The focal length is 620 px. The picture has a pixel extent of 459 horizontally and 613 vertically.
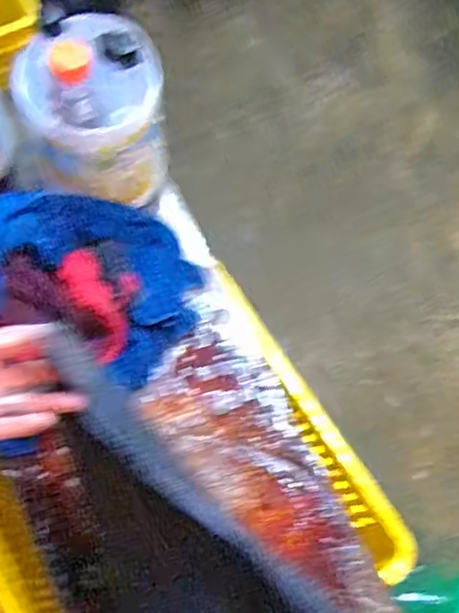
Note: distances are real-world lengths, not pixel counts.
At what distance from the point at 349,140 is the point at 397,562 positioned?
4.140 ft

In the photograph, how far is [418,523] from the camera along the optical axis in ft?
4.108

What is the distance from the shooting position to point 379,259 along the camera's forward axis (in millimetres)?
1478

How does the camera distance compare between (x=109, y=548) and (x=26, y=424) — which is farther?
(x=109, y=548)

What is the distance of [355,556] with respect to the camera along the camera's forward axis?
2.163 feet

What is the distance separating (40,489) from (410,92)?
160.7cm

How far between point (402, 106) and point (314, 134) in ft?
1.014

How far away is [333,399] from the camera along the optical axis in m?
1.398

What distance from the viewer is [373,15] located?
1970 mm

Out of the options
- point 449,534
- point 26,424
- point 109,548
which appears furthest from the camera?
point 449,534

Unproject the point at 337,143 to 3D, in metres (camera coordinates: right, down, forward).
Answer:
(0.279, -0.414, 1.693)

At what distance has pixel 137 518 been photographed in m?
0.646

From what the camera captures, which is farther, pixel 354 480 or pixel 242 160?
pixel 242 160

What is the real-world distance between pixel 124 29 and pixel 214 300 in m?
0.311

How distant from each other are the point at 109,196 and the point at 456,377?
0.984 meters

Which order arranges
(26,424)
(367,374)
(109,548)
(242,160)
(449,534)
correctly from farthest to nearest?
(242,160)
(367,374)
(449,534)
(109,548)
(26,424)

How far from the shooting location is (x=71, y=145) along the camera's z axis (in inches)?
27.15

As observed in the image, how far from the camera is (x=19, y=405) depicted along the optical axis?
0.478 metres

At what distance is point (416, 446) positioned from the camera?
1.344m

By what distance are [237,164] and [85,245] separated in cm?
91.3

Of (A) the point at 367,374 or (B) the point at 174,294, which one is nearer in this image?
(B) the point at 174,294

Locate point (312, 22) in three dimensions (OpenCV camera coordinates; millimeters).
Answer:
(232, -789, 1875)

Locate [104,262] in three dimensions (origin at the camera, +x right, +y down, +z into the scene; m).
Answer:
(-0.146, -0.047, 0.728)
